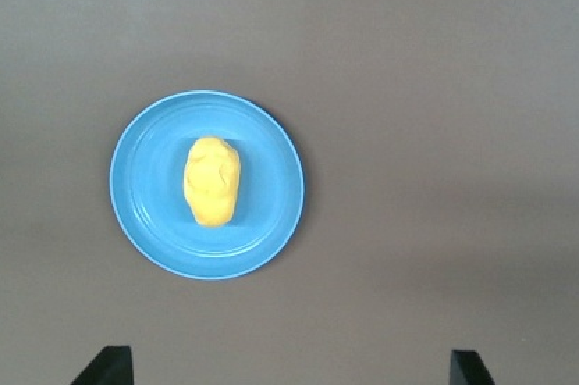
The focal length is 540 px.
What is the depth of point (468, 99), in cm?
55.3
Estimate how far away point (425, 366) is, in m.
0.597
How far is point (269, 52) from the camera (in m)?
0.548
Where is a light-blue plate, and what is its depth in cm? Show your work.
Location: (159, 225)
Edges: (110, 184), (304, 184)
Span in the image = 304 - 110 = 194 px
Actual span: about 19.9 cm
Distance from the camera = focal length * actual span / span in the image = 540 * 19.9 / 194 = 55.4 cm
